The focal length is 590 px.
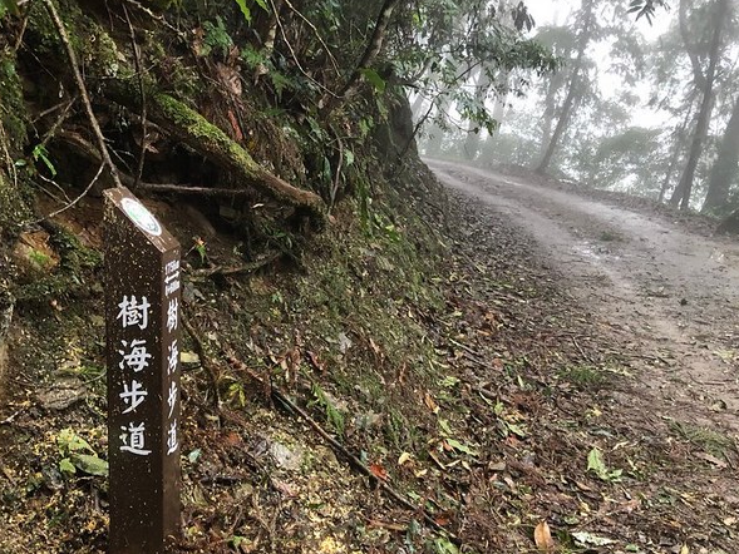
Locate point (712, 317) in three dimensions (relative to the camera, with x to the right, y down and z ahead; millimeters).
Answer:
(4909, 584, 8148)

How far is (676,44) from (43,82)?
2903 cm

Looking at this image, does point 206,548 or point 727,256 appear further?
point 727,256

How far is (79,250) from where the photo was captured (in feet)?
10.3

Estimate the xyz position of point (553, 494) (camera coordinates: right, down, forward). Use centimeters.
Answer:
(136, 160, 424)

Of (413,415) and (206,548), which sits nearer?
(206,548)

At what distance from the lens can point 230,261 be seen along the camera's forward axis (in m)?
4.23

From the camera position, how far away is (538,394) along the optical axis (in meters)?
5.64

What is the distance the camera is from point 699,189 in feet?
87.0

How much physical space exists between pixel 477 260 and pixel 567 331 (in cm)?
251

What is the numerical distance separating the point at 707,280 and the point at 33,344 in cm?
1044

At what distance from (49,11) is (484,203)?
43.9ft

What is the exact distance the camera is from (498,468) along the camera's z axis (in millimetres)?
4366

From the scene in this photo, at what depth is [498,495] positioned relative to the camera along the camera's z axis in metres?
4.09

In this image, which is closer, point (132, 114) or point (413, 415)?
point (132, 114)

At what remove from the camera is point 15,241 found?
2819 millimetres

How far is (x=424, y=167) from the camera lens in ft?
42.8

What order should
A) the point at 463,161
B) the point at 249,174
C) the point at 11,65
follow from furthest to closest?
the point at 463,161
the point at 249,174
the point at 11,65

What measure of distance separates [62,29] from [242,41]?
2675mm

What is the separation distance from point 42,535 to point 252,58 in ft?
12.7

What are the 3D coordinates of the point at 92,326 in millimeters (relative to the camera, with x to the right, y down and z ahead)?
(-1358, 247, 3014)

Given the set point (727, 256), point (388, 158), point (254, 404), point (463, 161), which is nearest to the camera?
point (254, 404)

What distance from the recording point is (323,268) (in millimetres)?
5133
